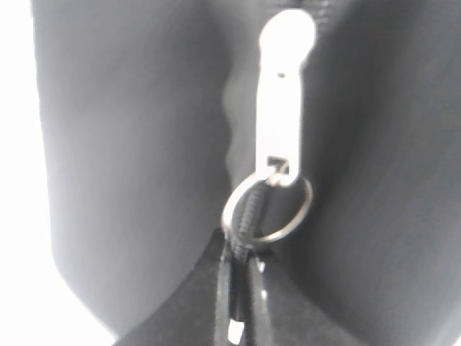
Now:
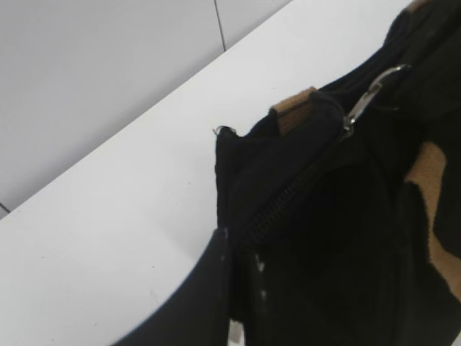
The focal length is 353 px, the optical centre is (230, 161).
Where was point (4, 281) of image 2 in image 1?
out of view
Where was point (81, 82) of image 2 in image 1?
out of view
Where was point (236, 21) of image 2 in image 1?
out of view
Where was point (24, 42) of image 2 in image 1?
out of view
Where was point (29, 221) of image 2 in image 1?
out of view
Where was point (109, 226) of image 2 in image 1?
out of view
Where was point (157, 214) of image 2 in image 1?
out of view
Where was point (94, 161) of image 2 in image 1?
out of view
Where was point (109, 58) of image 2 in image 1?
out of view
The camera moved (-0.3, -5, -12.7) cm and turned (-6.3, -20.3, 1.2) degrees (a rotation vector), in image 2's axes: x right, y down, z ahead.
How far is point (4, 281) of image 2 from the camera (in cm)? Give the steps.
Same point in image 1: out of view, so can't triangulate
Estimated depth ≈ 34.1 cm
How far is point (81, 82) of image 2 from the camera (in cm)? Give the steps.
Same point in image 1: out of view, so can't triangulate
Estimated depth ≈ 39.3 cm
